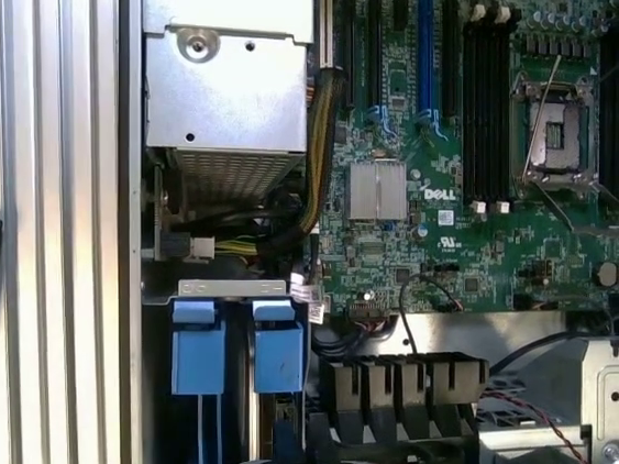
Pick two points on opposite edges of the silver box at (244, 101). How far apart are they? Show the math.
Actual size ~ 6.0 cm
Edges: (147, 101), (305, 101)
Size in pixels = 305 - 147 = 158 px
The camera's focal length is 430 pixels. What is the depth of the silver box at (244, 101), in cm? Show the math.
Distance from the camera = focal length * actual size / size in pixels = 430 * 6.0 / 158 = 16.3 cm
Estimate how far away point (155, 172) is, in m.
0.182
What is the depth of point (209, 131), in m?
0.165
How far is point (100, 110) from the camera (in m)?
0.319
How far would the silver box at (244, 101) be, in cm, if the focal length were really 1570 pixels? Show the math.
Distance from the camera = focal length * actual size / size in pixels = 1570 * 6.0 / 158 = 59.6 cm
